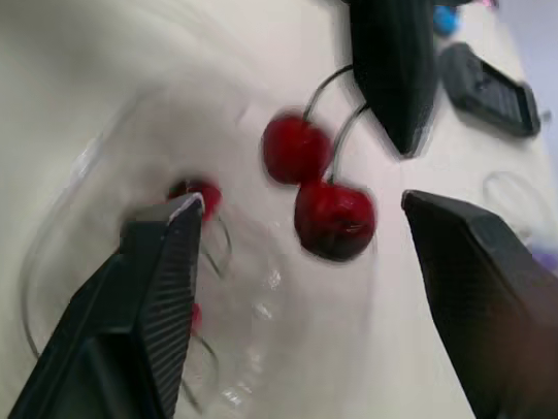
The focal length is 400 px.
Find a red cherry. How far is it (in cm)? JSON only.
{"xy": [296, 146], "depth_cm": 13.7}
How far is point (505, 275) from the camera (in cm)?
6.2
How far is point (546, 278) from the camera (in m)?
0.062
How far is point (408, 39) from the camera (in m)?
0.122
